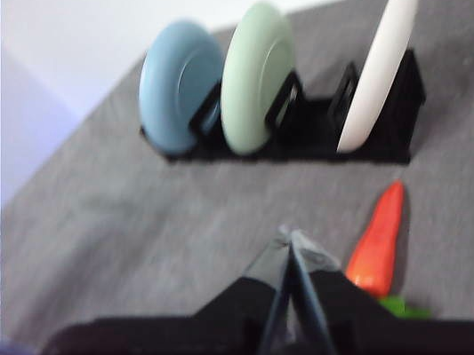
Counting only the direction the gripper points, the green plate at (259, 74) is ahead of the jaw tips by 35 centimeters.
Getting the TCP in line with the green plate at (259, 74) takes 4 centimeters left and 0 centimeters up.
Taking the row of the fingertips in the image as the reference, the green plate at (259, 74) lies above it.
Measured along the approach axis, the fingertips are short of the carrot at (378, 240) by 21 centimeters.
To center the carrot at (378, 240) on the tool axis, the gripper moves 8 centimeters right and 13 centimeters down.
